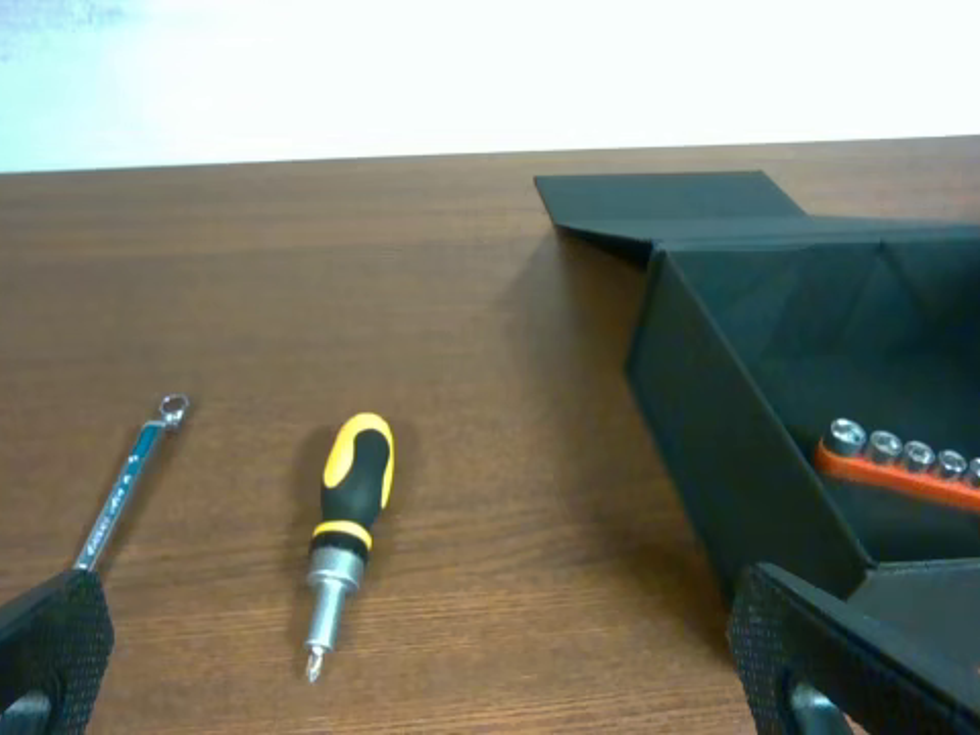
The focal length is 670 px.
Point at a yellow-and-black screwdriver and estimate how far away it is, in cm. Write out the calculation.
Pixel: (362, 460)
Opposite edges: (327, 652), (369, 413)
Size in pixels = √((369 - 327)² + (652 - 413)²) = 243 px
Real size ≈ 10.5 cm
Distance = focal length · real size / size in pixels = 670 · 10.5 / 243 = 29.0 cm
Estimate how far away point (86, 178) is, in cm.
55.0
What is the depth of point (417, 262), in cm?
45.8
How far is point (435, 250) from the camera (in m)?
0.472
